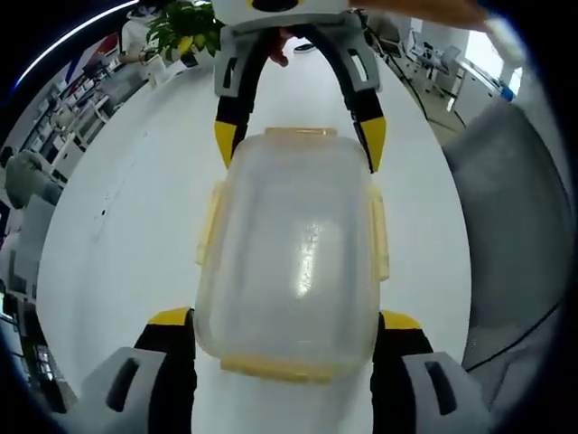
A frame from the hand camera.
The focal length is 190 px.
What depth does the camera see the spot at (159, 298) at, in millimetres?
In this image, the depth of the spot at (159, 298) is roughly 168 mm.
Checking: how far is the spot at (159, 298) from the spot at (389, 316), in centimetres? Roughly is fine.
Straight-line distance, the spot at (159, 298) to the spot at (389, 316): 22 cm.
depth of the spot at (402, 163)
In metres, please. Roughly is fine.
The estimated depth of the spot at (402, 163) from the camera is 0.21 m.
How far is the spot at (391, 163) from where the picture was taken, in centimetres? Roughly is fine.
From the viewpoint of this photo, the spot at (391, 163) is 21 cm away.
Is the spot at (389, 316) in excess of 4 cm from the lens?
Yes
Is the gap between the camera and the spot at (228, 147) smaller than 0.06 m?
No
